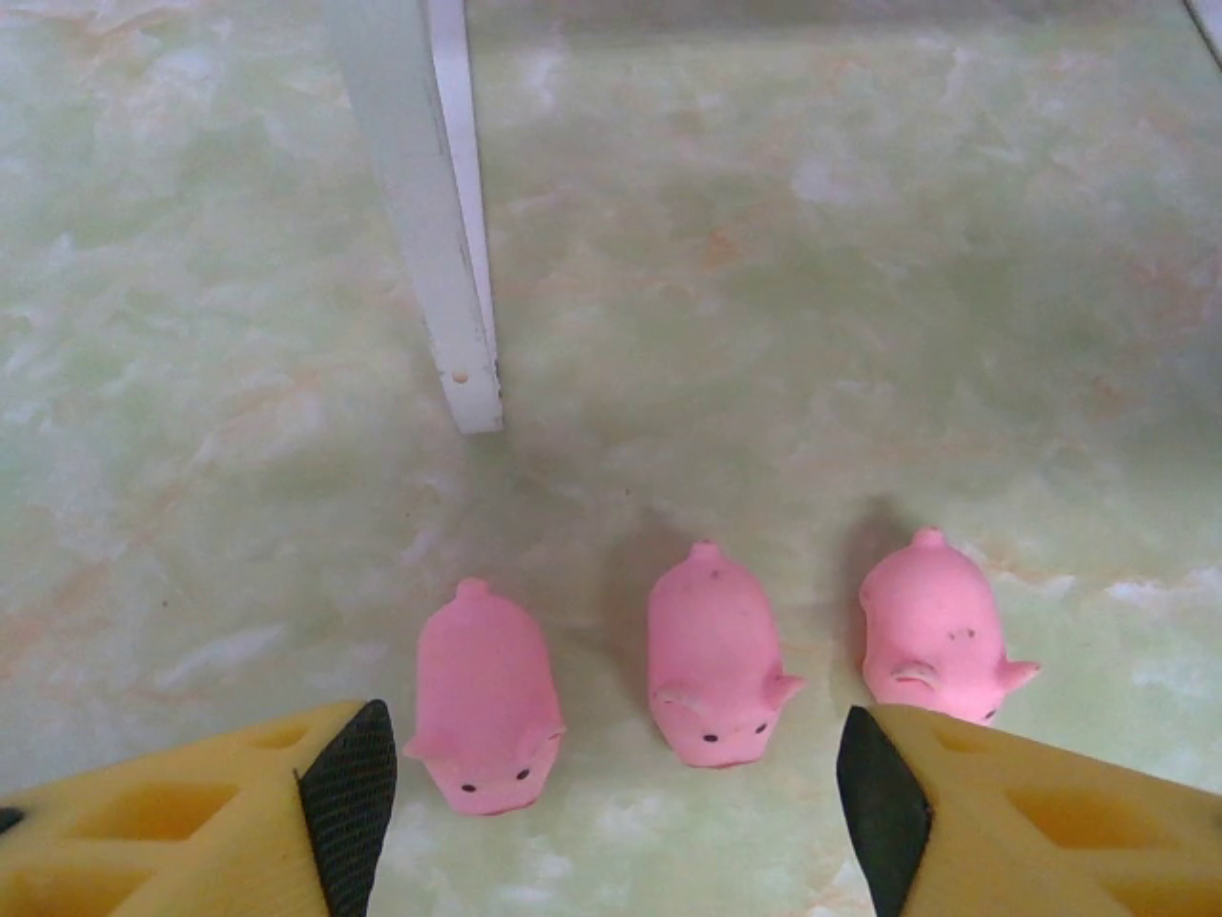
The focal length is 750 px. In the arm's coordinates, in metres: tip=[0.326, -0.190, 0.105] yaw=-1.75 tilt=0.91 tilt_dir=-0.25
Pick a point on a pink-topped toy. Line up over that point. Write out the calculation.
Pink-topped toy: at (489, 726)
Going straight down, the gripper lands at: (587, 730)
Offset right in the image ≈ -0.021 m
Offset up in the image ≈ -0.001 m
Image right, in the arm's axes = (cos(yaw), sin(yaw)) = (cos(-1.75), sin(-1.75)) = (-0.178, -0.984)
Image up, in the arm's axes = (-sin(yaw), cos(yaw)) = (0.984, -0.178)
Move = offset right × image right + offset up × image up = -0.021 × (-0.178, -0.984) + (-0.001) × (0.984, -0.178) = (0.003, 0.021) m
New position = tip + move = (0.326, -0.190) + (0.003, 0.021) = (0.329, -0.169) m
Distance to move = √(0.003² + 0.021²) = 0.021 m
Lined up already (within 0.02 m)? 0.021 ≥ 0.02, so no
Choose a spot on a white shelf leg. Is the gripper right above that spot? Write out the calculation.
White shelf leg: at (417, 123)
Going straight down, the gripper lands at: (587, 730)
Offset right in the image ≈ -0.031 m
Offset up in the image ≈ 0.074 m
Image right, in the arm's axes = (cos(yaw), sin(yaw)) = (cos(-1.75), sin(-1.75)) = (-0.178, -0.984)
Image up, in the arm's axes = (-sin(yaw), cos(yaw)) = (0.984, -0.178)
Move = offset right × image right + offset up × image up = -0.031 × (-0.178, -0.984) + 0.074 × (0.984, -0.178) = (0.078, 0.017) m
New position = tip + move = (0.326, -0.190) + (0.078, 0.017) = (0.404, -0.173) m
Distance to move = √(0.078² + 0.017²) = 0.080 m
Lined up (within 0.02 m)? 0.080 ≥ 0.02, so no
